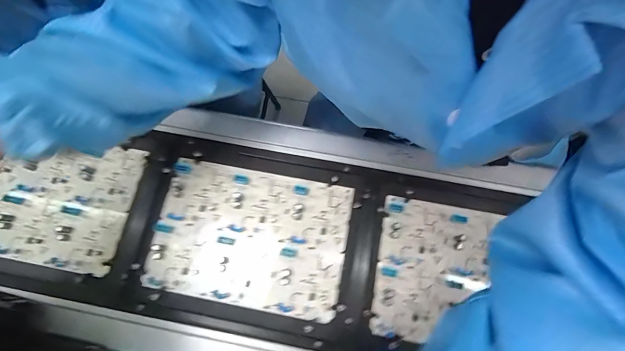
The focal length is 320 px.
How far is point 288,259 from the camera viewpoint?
1.468ft

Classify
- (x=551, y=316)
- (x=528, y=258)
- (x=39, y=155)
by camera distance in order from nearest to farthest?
(x=551, y=316)
(x=528, y=258)
(x=39, y=155)

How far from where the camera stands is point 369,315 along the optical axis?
16.71 inches

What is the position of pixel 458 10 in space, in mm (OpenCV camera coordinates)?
(83, -93, 180)

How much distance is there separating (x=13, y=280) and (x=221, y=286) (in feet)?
0.860

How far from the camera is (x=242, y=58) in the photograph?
1.088 feet

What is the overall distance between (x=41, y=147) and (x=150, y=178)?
8.59 inches

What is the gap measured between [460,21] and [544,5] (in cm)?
3.9

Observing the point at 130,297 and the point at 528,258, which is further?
the point at 130,297

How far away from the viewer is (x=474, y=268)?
1.435 feet

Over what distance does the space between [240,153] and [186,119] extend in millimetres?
97

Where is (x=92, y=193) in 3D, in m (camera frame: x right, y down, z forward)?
(-0.325, 0.026, 0.471)

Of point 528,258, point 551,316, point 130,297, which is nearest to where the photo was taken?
point 551,316

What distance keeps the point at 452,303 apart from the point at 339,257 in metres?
0.162

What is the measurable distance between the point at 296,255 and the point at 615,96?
36.7 cm

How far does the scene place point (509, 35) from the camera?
17.6 cm

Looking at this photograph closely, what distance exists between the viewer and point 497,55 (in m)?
0.186

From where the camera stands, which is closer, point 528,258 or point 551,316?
point 551,316

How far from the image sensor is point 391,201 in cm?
46.7

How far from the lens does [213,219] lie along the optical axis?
18.13 inches

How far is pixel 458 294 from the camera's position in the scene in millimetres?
430

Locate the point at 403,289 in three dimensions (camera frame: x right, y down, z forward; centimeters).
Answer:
(12.6, 15.7, 44.0)

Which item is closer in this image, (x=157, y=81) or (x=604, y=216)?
(x=604, y=216)
